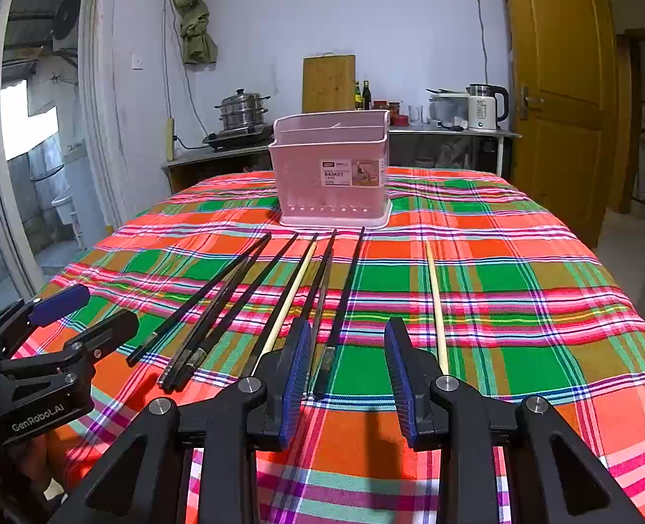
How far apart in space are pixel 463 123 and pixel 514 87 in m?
0.377

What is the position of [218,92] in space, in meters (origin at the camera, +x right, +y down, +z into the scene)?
(-0.699, -1.090, 1.664)

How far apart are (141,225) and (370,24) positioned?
5.542 feet

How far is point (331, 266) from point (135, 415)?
223mm

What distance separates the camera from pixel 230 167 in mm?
1569

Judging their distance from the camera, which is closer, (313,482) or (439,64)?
(313,482)

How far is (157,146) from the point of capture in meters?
1.347

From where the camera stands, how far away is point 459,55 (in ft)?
4.424

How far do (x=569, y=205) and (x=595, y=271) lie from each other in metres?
1.685

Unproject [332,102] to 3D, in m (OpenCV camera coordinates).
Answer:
(0.047, -0.920, 1.574)

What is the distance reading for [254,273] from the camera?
1.004 ft

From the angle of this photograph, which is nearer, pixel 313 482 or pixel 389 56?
pixel 313 482

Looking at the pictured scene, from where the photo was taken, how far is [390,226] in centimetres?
37.2

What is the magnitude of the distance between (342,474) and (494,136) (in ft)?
4.877

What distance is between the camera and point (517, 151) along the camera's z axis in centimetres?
125.6

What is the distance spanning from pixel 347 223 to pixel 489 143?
158.6cm

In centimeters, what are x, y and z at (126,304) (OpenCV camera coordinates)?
(-20.9, 4.7, 27.1)

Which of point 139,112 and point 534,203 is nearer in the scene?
point 534,203

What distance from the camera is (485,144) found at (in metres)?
1.494

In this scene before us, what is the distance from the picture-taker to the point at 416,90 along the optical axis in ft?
4.950

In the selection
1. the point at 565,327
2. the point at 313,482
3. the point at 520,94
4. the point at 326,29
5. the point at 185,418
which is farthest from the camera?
the point at 326,29

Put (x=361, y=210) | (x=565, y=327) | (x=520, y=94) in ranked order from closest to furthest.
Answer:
1. (x=565, y=327)
2. (x=361, y=210)
3. (x=520, y=94)

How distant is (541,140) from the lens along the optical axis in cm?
119.5
